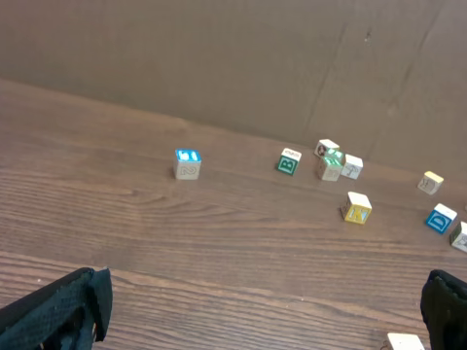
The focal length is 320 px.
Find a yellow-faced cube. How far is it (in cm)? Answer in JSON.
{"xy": [357, 208], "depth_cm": 43.7}
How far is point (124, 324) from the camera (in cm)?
24.3
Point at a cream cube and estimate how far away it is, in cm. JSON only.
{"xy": [465, 237], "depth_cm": 44.6}
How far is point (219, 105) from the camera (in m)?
0.60
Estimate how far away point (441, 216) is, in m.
0.48
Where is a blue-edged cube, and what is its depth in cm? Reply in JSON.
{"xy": [442, 217], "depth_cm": 47.6}
